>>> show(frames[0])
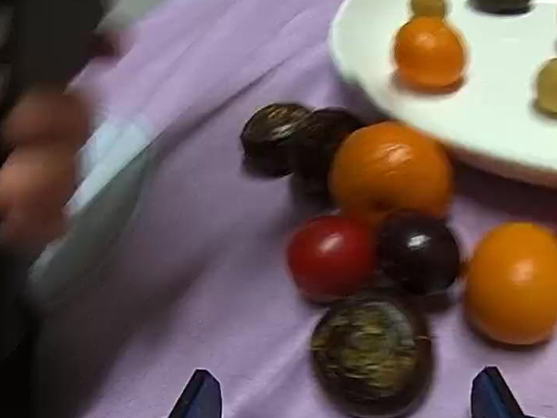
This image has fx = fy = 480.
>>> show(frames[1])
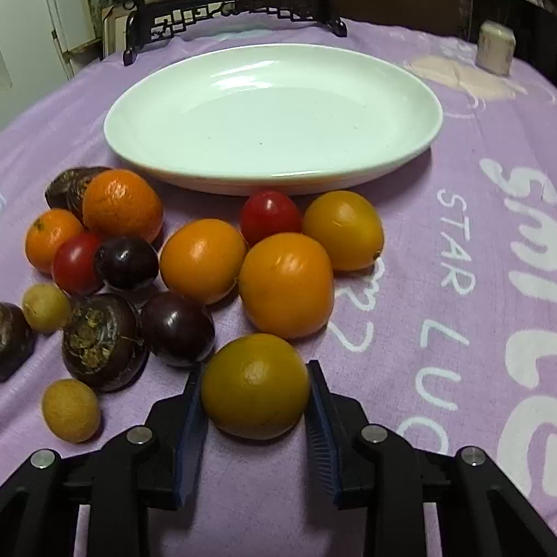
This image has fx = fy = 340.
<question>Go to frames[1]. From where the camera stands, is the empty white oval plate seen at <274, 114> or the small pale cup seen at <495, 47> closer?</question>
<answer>For the empty white oval plate seen at <274, 114> versus the small pale cup seen at <495, 47>, closer to the camera is the empty white oval plate.</answer>
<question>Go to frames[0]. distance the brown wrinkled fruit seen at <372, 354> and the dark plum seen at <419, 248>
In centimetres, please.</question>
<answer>Measured in 3D, the distance from the brown wrinkled fruit seen at <372, 354> to the dark plum seen at <419, 248> is 3.5 centimeters.</answer>
